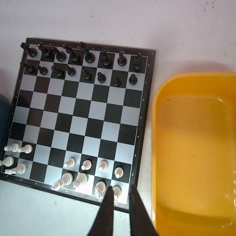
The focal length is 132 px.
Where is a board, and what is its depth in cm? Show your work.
Position in the image: (79, 114)
Edge pixels: (11, 102), (143, 132)
Size in the image = √((143 − 11)² + (132 − 102)²) = 135 px
Real size ≈ 27.8 cm
Distance = focal length × real size ÷ size in the image = 132 × 27.8 ÷ 135 = 27.2 cm
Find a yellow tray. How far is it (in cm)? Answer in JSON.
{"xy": [213, 143], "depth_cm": 23.9}
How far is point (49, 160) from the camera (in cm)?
25.6
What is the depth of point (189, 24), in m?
0.27
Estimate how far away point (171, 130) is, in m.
0.25
